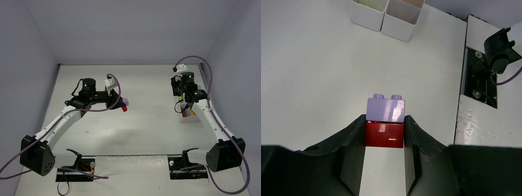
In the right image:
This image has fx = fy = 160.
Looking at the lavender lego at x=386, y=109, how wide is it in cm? Around 1.8 cm
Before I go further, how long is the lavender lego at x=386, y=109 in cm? Around 3.0 cm
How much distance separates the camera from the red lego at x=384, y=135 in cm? Around 12.5 cm
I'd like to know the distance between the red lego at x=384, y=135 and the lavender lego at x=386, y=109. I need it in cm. Around 2.0 cm
